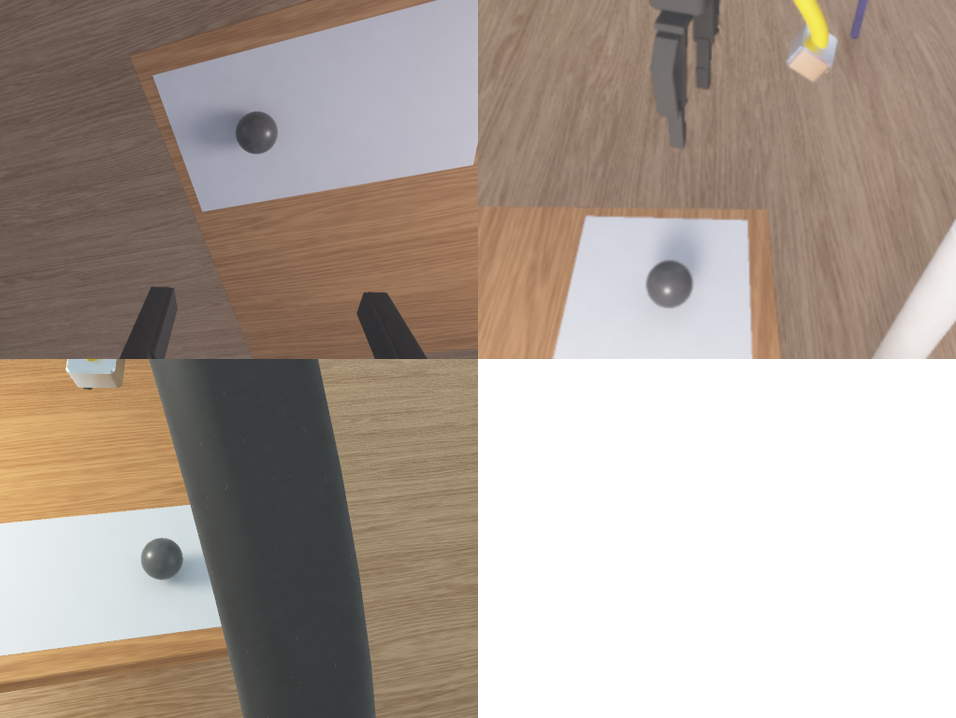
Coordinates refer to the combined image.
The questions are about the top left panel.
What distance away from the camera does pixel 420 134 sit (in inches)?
16.95

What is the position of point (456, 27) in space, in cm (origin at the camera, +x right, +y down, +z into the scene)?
(30.0, -21.0, 35.8)

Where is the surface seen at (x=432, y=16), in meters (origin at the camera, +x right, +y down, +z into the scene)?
(0.264, -0.221, 0.354)

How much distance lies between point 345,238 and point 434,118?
270 millimetres

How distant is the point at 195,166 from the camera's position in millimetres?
478

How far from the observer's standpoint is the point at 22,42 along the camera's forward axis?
1079mm

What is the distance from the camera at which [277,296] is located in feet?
2.083

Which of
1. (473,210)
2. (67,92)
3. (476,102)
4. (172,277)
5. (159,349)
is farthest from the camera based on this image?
(172,277)

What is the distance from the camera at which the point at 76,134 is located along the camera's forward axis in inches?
49.67

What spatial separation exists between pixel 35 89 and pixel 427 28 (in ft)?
4.720

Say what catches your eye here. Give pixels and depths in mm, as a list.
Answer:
- ball (256, 132): 375 mm

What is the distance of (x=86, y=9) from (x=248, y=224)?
108.6 centimetres

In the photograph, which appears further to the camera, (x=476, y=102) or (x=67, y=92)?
(x=67, y=92)

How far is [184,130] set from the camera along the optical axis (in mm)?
447

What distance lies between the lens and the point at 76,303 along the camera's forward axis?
187.9cm

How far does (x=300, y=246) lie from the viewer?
557mm

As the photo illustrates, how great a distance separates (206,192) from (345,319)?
50.0cm

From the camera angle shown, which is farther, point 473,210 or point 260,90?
point 473,210
